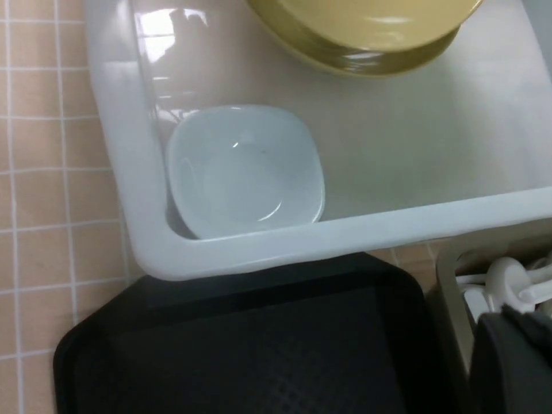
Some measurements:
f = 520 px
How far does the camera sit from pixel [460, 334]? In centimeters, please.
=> 36.8
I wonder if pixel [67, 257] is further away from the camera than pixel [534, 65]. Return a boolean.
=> false
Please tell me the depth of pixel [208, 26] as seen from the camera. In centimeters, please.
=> 51.5
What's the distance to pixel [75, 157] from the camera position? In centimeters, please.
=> 44.9
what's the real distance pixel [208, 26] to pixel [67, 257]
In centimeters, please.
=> 25.2
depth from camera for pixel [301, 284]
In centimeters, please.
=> 42.7
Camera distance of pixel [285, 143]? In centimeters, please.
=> 45.5
